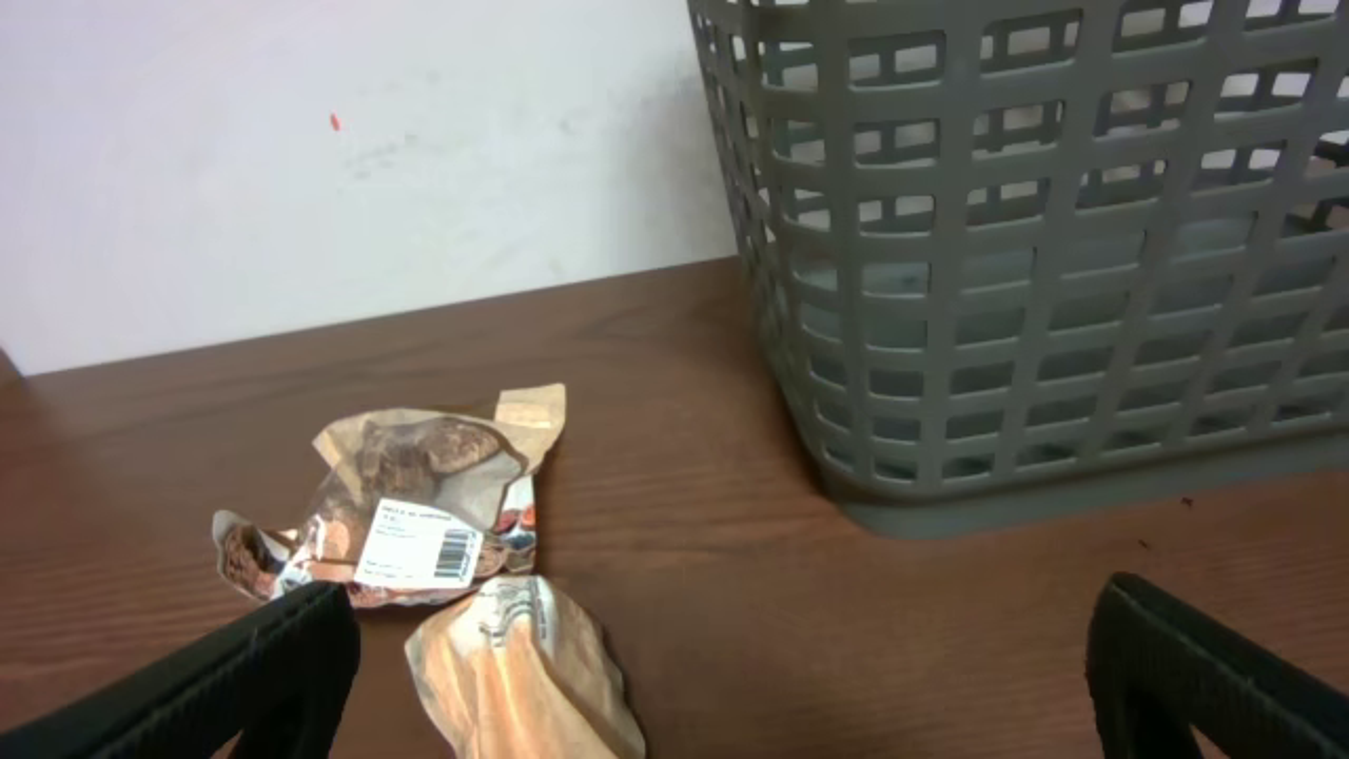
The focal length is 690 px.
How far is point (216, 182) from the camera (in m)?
0.556
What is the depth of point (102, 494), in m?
0.444
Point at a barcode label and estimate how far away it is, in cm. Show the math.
Position in the image: (412, 515)
Edges: (368, 540), (478, 561)
Apparent size = √((478 − 368)² + (561 − 540)²) = 112 px
Actual size ≈ 4.9 cm
Distance from the camera = focal length × actual size / apparent size = 690 × 4.9 / 112 = 30.2 cm
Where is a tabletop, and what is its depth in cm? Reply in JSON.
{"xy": [696, 507], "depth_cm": 35.6}
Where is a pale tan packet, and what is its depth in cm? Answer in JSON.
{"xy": [528, 679], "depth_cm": 21.6}
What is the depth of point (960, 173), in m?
0.198
